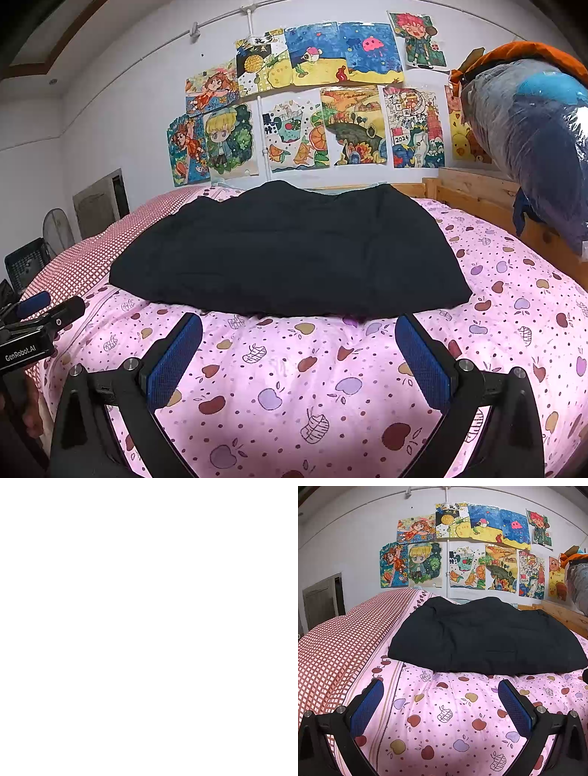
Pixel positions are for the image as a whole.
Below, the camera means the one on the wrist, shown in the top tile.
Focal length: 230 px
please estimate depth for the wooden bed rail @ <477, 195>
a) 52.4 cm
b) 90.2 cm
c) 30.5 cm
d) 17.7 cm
a
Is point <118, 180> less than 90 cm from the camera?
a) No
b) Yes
a
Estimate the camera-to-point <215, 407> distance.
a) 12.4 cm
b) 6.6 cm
a
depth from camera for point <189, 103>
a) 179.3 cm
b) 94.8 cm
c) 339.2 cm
b
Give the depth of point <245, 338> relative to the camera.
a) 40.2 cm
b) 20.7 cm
b
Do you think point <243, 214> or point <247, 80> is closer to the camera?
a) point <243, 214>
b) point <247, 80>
a
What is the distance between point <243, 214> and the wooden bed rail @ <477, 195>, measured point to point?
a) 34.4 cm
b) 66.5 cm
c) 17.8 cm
b
